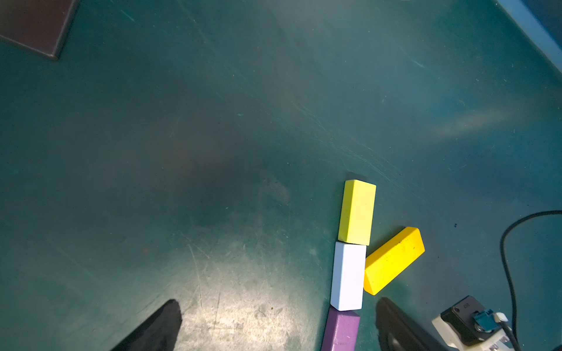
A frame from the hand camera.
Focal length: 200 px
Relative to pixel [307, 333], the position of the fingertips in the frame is higher.
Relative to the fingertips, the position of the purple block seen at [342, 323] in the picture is lower.
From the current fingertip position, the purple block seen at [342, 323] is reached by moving 2.4 inches to the right, 4.1 inches down and 1.9 inches forward.
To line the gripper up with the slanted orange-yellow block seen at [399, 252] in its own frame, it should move 5.3 inches to the right and 2.9 inches down.
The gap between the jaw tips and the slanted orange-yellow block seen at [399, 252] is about 7.3 inches.
